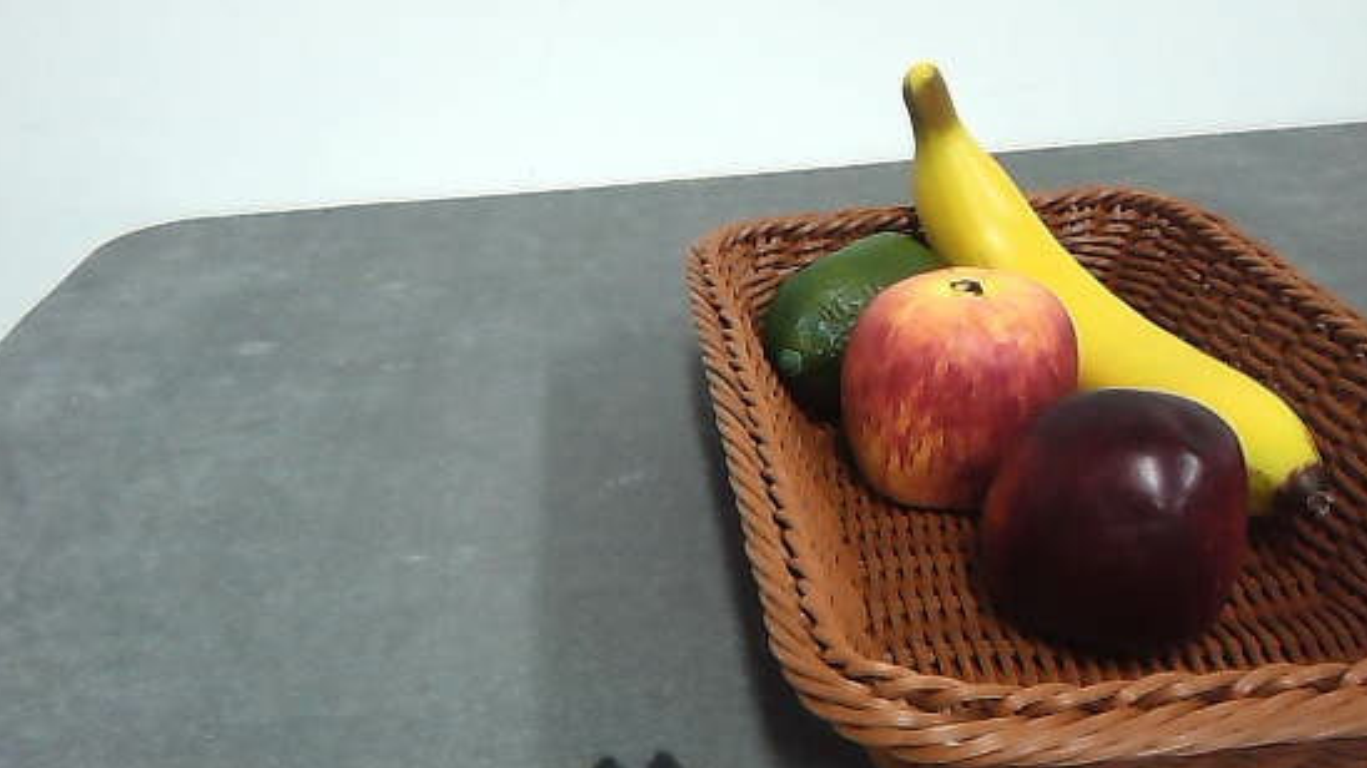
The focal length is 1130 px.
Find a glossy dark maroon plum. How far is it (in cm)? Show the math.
Pixel: (1113, 504)
Opposite edges: (1113, 390), (1113, 652)
Span in the image = 652 - 390 = 262 px
Real span ≈ 6.5 cm
Distance = focal length × real span / span in the image = 1130 × 6.5 / 262 = 28.0 cm
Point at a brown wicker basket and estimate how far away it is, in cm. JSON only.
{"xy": [1009, 734], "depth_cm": 20.7}
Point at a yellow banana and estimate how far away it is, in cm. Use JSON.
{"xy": [976, 215], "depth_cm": 39.4}
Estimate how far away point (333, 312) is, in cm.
55.8
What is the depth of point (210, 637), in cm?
34.0
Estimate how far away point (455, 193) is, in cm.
70.2
